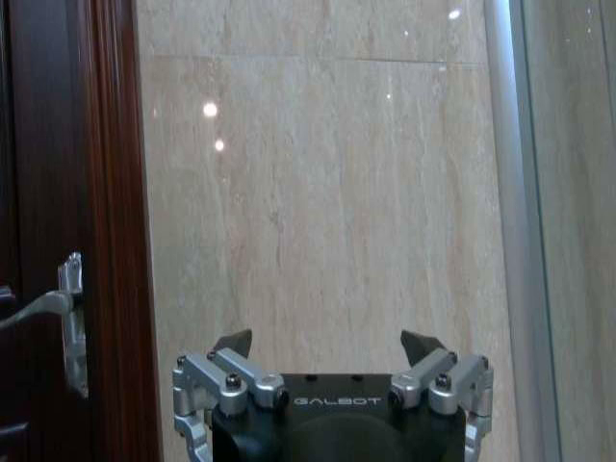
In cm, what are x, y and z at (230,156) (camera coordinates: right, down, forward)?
(-9.9, -7.3, 36.9)

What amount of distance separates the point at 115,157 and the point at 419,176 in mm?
375

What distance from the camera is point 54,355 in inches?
16.00

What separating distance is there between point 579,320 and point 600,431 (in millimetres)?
118

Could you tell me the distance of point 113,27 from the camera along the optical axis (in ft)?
1.102

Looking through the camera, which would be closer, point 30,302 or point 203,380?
point 203,380

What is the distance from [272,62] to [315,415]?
1.140 feet

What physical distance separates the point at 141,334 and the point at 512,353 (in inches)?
19.65

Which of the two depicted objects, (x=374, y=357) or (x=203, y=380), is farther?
(x=374, y=357)

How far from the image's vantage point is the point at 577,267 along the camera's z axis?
427 mm

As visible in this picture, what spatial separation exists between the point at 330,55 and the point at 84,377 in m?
0.460

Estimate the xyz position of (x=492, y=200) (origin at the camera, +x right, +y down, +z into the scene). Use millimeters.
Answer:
(264, -40, 449)

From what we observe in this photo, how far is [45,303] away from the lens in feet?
1.210

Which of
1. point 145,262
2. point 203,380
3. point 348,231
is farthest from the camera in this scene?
point 348,231

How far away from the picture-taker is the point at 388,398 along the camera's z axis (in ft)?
0.395

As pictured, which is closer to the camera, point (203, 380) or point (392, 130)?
point (203, 380)

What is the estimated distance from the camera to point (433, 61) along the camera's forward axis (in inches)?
17.08

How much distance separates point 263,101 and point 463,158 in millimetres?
288

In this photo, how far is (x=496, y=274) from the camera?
447 mm

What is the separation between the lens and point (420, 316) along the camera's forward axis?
16.45 inches

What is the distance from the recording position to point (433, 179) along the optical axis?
42.8 centimetres

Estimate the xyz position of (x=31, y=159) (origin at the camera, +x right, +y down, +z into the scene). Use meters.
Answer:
(-0.381, -0.078, 0.407)

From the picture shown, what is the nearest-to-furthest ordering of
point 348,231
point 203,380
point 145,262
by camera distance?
point 203,380
point 145,262
point 348,231
